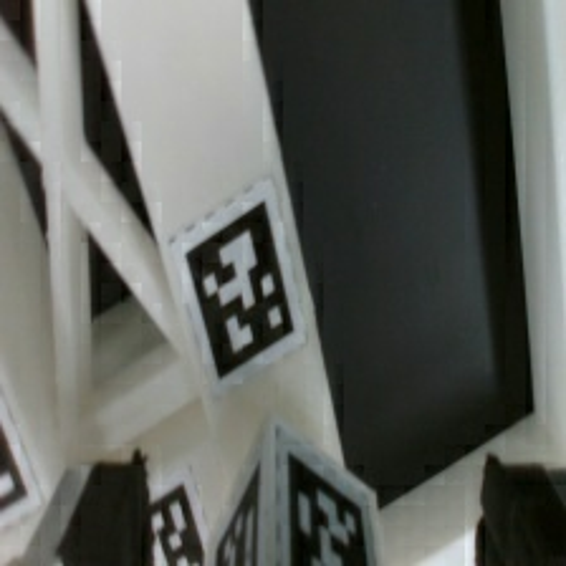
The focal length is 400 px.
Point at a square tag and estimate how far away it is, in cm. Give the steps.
Location: (241, 294)
Endpoints: (182, 296), (291, 272)
Size in pixels = sqrt((291 - 182)^2 + (296 - 272)^2) = 112 px
Real size: about 2.6 cm
Distance = focal length * real size / size in pixels = 400 * 2.6 / 112 = 9.3 cm
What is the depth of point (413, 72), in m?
0.188
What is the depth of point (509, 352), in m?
0.224
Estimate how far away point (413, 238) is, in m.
0.205
